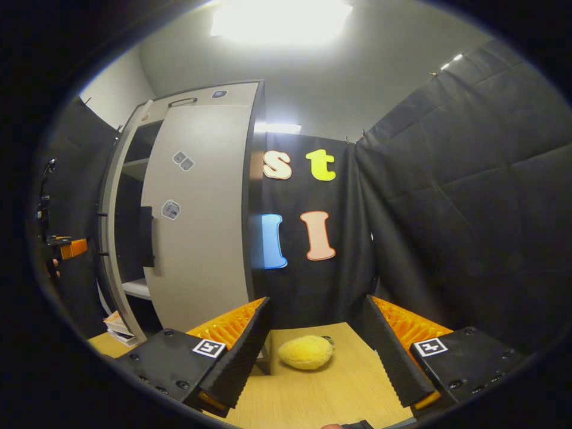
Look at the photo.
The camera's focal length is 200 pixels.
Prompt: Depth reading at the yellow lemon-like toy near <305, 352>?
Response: 42.9 centimeters.

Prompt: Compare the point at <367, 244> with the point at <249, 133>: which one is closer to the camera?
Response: The point at <249, 133>.

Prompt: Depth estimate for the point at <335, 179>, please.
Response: 107.5 centimeters.

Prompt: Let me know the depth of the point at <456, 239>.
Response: 44.2 centimeters.

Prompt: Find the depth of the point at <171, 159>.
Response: 39.8 centimeters.

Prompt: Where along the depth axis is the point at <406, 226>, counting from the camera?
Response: 70.8 centimeters.

